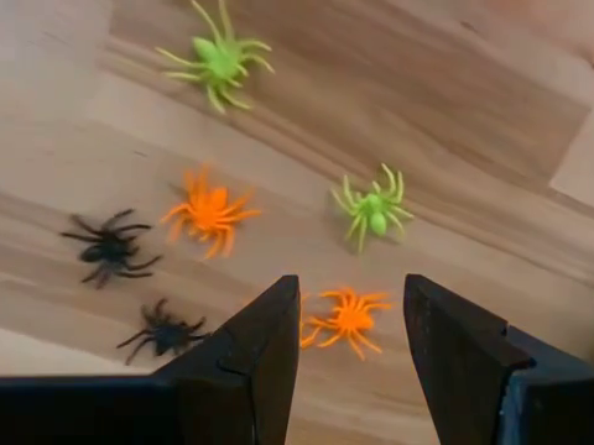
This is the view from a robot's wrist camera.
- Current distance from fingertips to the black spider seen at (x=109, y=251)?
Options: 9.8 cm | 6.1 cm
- 9.8 cm
